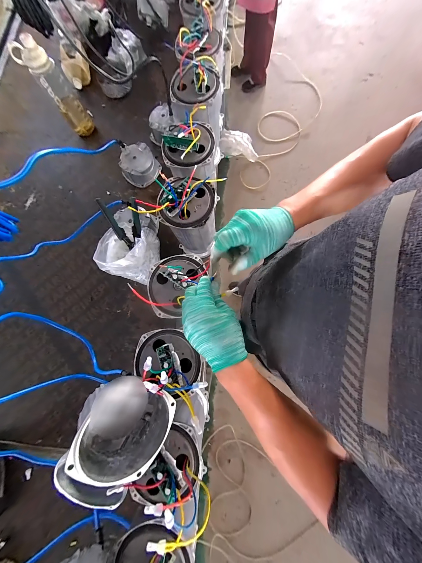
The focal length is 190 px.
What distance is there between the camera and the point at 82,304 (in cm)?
64.6

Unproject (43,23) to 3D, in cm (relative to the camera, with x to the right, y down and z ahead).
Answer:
(-40.1, -61.6, 45.3)

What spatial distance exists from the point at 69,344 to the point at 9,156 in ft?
2.712

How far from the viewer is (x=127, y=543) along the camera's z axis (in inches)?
12.40

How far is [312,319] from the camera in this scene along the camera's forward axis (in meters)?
0.233

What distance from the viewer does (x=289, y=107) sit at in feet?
5.777

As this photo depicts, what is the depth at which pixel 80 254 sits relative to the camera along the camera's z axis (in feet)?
2.207

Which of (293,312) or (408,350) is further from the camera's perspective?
(293,312)

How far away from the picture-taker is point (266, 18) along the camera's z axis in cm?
144.0

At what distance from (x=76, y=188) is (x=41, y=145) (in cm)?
28.1

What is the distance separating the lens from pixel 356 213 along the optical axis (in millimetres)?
207

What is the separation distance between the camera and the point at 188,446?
0.342 metres

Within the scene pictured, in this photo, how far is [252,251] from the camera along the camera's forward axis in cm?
29.9

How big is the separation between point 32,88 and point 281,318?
1.514 meters

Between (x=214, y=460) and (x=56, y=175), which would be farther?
(x=214, y=460)

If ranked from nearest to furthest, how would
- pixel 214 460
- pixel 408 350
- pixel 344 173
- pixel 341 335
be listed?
pixel 408 350 < pixel 341 335 < pixel 344 173 < pixel 214 460

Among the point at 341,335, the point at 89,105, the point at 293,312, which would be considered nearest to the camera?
the point at 341,335

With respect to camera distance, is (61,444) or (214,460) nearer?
(61,444)

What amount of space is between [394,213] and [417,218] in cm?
2.1

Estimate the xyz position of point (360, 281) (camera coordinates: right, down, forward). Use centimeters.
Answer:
(14.5, 0.1, 18.1)

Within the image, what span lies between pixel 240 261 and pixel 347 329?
163 millimetres

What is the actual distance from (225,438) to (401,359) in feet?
5.019

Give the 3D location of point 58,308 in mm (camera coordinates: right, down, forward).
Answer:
(-519, 93, 640)
